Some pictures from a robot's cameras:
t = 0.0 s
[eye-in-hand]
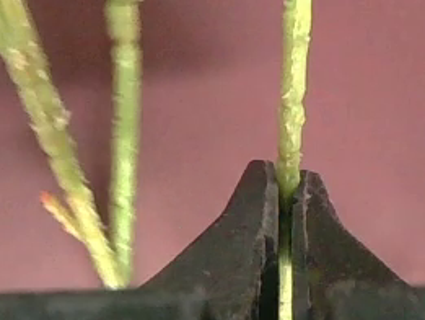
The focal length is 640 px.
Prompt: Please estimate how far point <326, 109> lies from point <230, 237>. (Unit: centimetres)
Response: 9.1 cm

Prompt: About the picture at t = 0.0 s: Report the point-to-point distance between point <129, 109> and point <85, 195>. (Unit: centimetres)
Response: 2.4 cm

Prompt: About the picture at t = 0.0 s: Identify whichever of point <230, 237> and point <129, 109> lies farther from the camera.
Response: point <129, 109>

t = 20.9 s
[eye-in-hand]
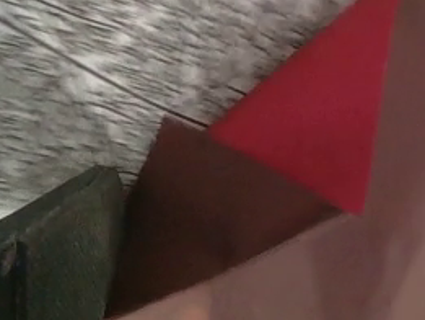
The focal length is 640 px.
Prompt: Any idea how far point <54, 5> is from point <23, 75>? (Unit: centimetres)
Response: 1.6 cm

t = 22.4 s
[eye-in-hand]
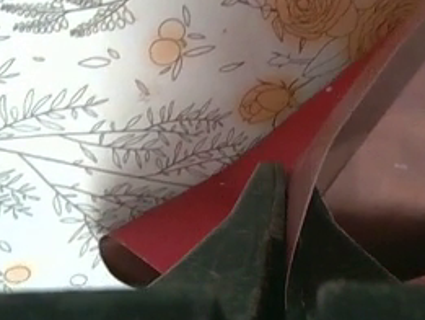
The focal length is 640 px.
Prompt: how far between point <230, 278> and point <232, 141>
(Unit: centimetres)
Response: 15.1 cm

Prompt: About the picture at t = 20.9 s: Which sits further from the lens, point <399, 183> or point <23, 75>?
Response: point <399, 183>

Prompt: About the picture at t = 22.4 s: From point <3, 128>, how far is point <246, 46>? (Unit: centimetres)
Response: 8.1 cm

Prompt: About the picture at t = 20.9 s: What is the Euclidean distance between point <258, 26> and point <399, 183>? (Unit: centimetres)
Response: 7.2 cm

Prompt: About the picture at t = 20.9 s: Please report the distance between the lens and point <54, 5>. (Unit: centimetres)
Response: 13.2 cm

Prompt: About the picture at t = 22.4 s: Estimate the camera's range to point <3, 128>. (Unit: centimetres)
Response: 20.4 cm

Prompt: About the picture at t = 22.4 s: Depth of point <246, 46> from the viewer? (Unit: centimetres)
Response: 21.4 cm

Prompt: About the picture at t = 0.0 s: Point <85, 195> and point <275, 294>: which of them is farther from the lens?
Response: point <85, 195>

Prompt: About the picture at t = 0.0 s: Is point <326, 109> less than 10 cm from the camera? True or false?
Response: false

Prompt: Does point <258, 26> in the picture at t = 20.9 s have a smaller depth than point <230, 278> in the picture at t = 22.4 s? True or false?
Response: false

